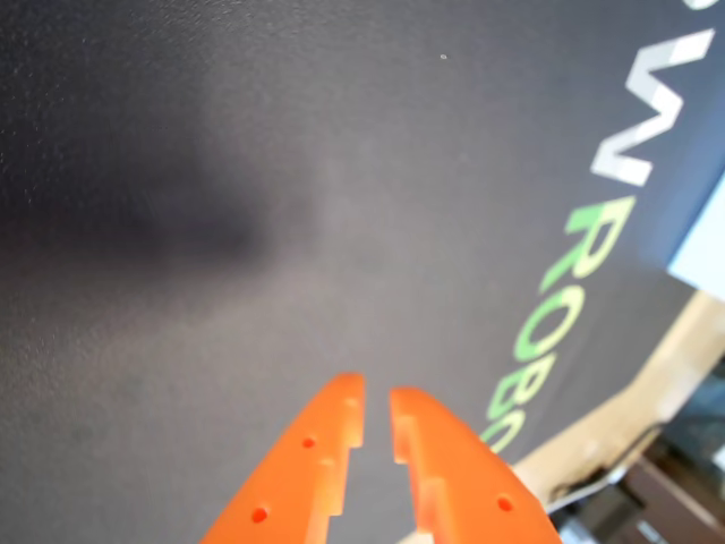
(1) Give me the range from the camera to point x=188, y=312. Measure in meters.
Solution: 0.125
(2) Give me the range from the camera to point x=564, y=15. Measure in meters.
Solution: 0.151
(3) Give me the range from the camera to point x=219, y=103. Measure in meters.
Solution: 0.099
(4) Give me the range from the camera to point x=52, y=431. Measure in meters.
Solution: 0.118
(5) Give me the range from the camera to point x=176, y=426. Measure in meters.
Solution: 0.146
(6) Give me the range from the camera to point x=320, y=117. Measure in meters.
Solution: 0.116
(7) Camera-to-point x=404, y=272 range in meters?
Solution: 0.174
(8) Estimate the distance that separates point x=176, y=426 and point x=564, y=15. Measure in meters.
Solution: 0.306
